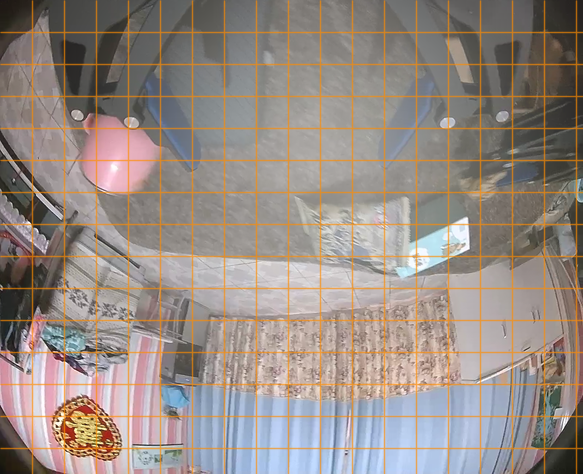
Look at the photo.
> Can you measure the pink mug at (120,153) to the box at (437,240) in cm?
Straight line: 31.6 centimeters.
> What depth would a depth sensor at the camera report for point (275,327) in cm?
Its depth is about 237.0 centimeters.
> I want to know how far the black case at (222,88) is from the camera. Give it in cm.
Approximately 13.3 centimeters.
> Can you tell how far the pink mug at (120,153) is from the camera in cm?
Maybe 12.8 centimeters.
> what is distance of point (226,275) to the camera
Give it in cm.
Roughly 168.8 centimeters from the viewpoint.
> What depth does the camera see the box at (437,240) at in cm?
21.5 centimeters from the camera.
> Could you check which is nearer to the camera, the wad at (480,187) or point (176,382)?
The wad at (480,187), by the look of it.
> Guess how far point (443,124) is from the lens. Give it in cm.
It's 6.0 centimeters away.
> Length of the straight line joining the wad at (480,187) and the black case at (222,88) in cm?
It comes to 22.6 centimeters.
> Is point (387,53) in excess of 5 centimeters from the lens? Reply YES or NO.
YES.
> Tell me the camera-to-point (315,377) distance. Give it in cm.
Somewhere near 188.4 centimeters.
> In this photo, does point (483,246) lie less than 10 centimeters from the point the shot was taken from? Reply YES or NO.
NO.
